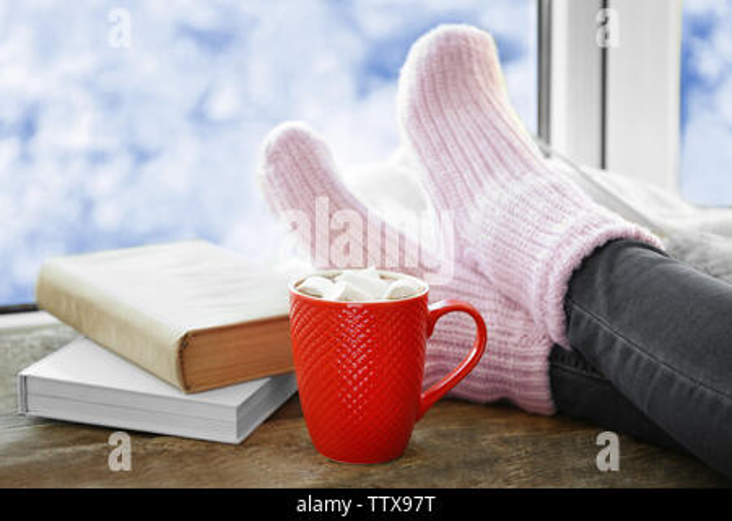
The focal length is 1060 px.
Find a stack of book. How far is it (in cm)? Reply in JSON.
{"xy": [165, 342], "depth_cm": 72.1}
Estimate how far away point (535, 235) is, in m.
0.773
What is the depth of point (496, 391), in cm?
79.1
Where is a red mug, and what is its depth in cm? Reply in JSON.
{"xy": [368, 368], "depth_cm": 67.1}
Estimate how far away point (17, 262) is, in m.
1.073
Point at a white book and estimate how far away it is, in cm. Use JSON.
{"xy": [142, 396], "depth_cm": 72.7}
